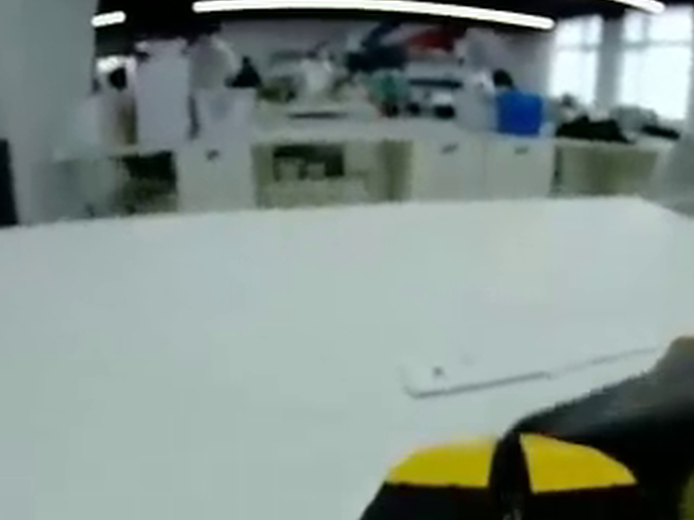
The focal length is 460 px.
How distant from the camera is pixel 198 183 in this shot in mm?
2084

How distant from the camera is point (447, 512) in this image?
0.08 meters

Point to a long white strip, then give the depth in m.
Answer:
[508,369], 0.390 m

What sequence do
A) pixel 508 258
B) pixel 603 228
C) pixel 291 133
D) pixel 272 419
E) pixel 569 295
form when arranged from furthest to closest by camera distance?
1. pixel 291 133
2. pixel 603 228
3. pixel 508 258
4. pixel 569 295
5. pixel 272 419

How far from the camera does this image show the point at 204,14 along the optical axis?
17.944 ft

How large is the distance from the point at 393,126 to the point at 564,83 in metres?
4.08

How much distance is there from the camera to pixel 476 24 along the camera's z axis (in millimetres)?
5470

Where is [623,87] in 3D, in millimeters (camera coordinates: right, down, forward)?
(3365, -2239, 4762)

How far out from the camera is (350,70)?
5.71m

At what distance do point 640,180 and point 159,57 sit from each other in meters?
2.77

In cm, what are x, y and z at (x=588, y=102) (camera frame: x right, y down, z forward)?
(312.3, -214.8, 528.2)

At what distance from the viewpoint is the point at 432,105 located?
17.521 feet

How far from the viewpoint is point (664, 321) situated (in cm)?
43.4

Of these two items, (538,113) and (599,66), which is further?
(599,66)

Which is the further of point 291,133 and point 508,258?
point 291,133

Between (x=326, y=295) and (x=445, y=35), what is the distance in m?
5.98

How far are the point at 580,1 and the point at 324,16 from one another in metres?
3.56

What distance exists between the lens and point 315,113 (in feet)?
16.00

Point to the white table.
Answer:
(118, 384)
